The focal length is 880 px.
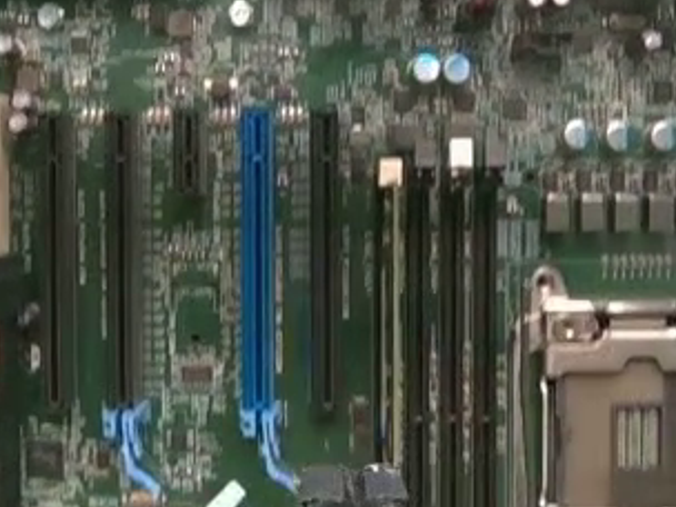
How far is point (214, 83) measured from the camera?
262 millimetres

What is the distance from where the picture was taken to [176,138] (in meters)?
0.258

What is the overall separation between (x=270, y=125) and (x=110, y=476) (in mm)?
120

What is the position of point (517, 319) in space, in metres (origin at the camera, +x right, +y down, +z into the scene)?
(0.054, 0.020, 0.273)

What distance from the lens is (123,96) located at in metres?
0.264

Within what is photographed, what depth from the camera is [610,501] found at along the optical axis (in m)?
0.276

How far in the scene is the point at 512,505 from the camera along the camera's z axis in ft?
0.909

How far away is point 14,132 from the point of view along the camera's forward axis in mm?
253

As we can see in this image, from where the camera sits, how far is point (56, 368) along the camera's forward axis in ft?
0.863

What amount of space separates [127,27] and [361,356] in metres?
0.124

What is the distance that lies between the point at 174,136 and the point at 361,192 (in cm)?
5.9

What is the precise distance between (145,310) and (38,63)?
8.3 centimetres

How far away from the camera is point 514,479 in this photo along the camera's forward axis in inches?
10.88

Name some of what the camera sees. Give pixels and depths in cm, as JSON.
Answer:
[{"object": "empty processor socket", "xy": [637, 421], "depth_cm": 27.5}]

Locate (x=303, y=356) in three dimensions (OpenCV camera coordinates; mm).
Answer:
(-11, 32, 272)
